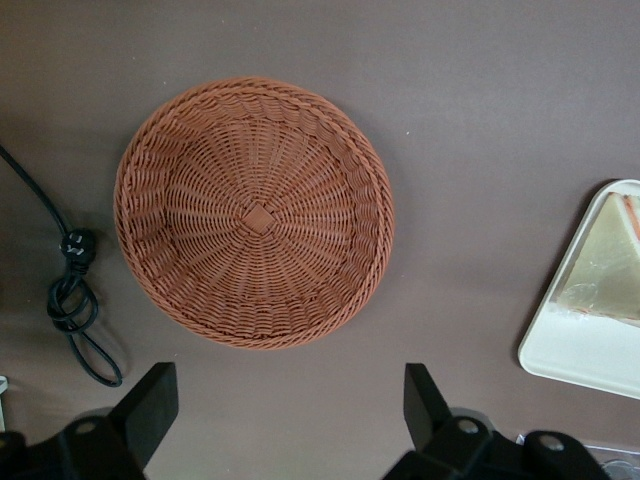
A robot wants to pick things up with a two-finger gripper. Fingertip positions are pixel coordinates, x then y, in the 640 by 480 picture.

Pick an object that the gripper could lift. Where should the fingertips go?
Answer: [[47, 288], [107, 310]]

